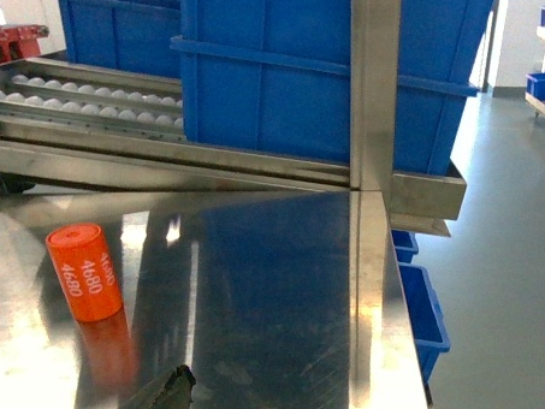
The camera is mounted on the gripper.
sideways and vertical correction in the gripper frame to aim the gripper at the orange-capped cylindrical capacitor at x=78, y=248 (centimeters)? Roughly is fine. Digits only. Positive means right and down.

(-24, 13)

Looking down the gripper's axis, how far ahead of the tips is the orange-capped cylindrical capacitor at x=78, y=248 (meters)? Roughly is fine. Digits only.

0.30

